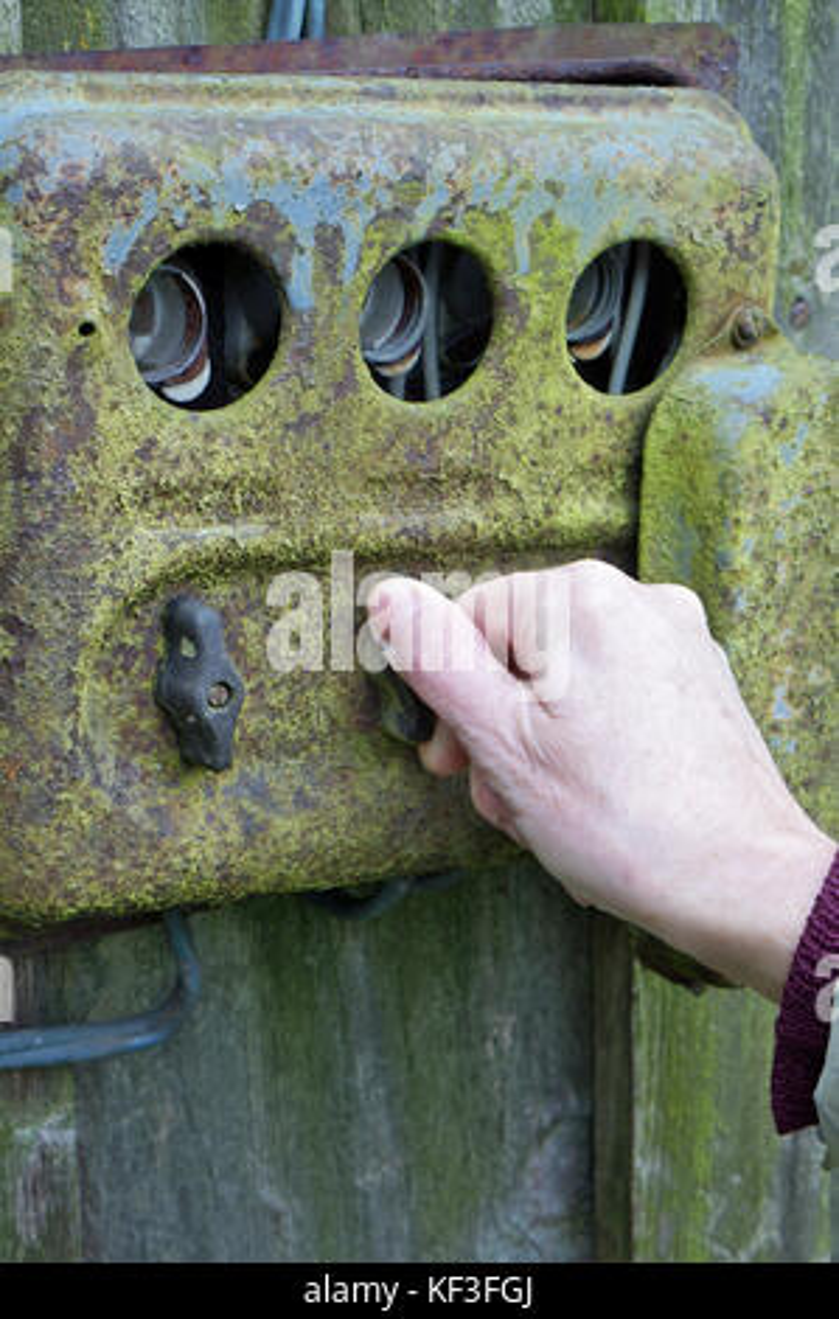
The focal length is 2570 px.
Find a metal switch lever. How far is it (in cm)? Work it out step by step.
Location: (197, 683)
Endpoints: (186, 596), (211, 767)
Apparent size = sqrt((211 - 186)**2 + (767 - 596)**2) = 173 px
Physical size ~ 5.4 cm
Distance from the camera = focal length * physical size / apparent size = 2570 * 5.4 / 173 = 80.2 cm
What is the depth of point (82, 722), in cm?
79.4
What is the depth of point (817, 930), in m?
0.794
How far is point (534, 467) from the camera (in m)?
0.863
